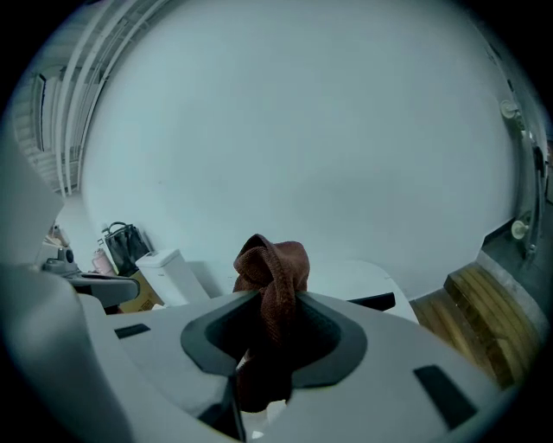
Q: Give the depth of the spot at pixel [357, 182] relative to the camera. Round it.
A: 37 centimetres
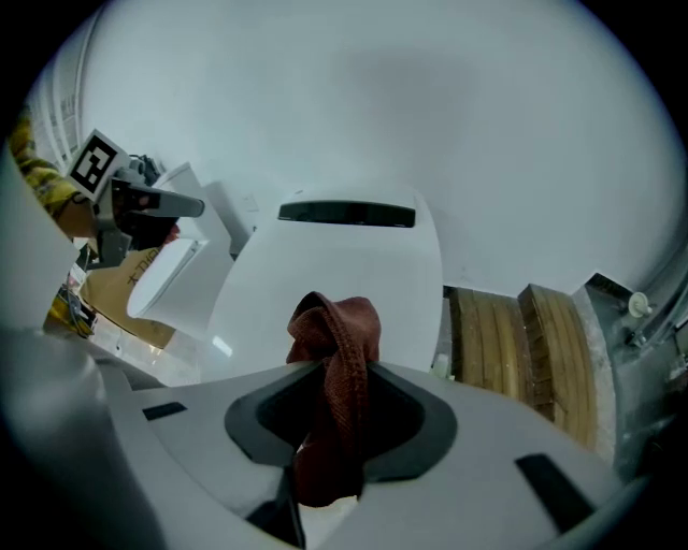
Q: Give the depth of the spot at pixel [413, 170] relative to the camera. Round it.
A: 37 centimetres
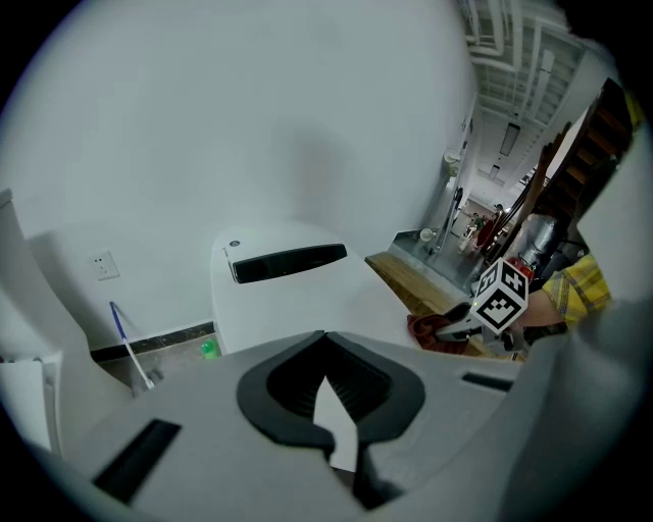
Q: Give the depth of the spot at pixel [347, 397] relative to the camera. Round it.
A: 8 centimetres
